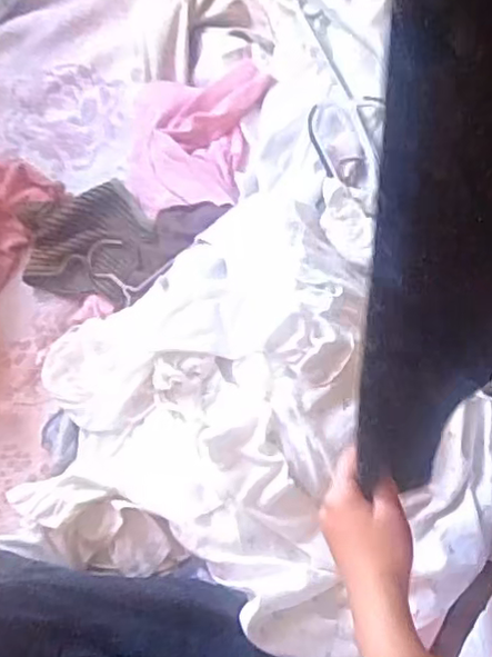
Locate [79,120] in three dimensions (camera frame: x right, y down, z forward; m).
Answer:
(-0.238, -0.292, 1.213)

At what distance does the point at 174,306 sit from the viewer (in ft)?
3.079

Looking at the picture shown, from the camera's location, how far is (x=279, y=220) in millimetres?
962

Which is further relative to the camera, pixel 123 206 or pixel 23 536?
pixel 123 206

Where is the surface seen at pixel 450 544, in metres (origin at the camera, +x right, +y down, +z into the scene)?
(0.269, 0.284, 0.833)

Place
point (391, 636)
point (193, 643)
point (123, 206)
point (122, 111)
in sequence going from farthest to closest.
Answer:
point (122, 111) → point (123, 206) → point (193, 643) → point (391, 636)

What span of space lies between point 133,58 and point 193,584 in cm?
82.2

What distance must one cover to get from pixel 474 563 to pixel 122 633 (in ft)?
1.497

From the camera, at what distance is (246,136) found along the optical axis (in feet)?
3.711

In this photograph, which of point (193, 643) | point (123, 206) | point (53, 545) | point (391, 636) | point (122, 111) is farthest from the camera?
point (122, 111)

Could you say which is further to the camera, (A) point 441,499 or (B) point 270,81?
(B) point 270,81

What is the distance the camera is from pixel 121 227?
107.2cm

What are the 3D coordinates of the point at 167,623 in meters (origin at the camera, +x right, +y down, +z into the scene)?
(-0.100, 0.364, 0.808)

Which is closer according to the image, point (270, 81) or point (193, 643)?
point (193, 643)

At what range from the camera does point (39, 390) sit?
1.042m

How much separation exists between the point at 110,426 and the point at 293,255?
338 millimetres

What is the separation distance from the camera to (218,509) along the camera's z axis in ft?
2.805

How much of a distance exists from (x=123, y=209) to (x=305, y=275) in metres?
0.317

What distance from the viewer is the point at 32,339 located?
1.069m

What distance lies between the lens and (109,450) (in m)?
0.968

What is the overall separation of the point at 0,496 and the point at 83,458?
12.1 centimetres

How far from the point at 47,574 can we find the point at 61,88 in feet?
2.458

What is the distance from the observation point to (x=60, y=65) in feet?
4.064
